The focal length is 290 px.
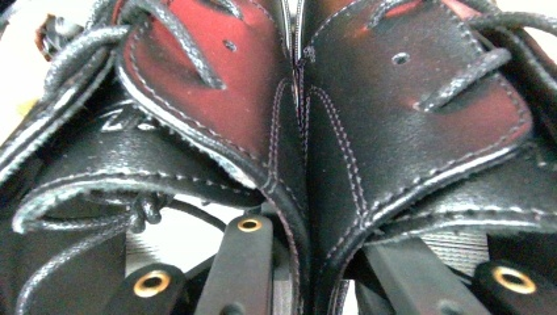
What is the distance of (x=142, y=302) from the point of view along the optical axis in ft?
0.17

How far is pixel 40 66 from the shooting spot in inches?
13.36

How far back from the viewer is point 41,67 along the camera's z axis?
0.34 meters
